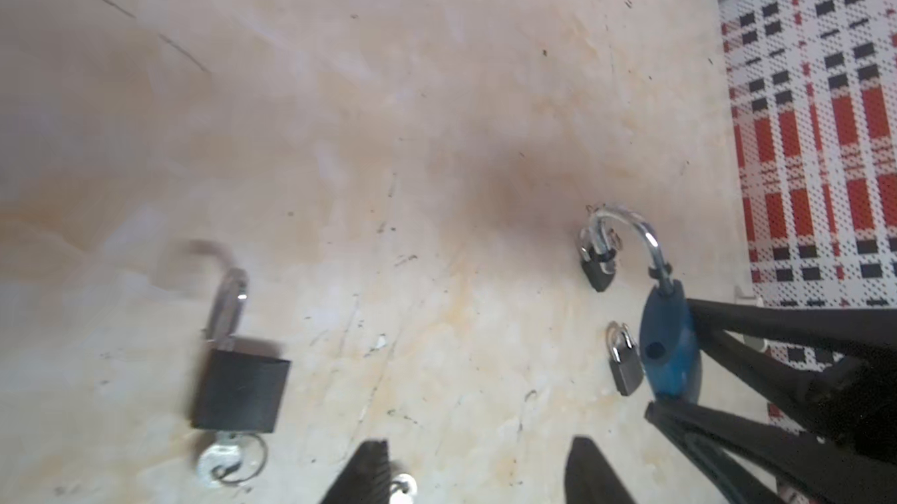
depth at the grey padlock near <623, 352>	39 centimeters
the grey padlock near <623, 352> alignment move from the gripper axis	13 centimeters to the right / 19 centimeters down
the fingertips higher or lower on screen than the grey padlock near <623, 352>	lower
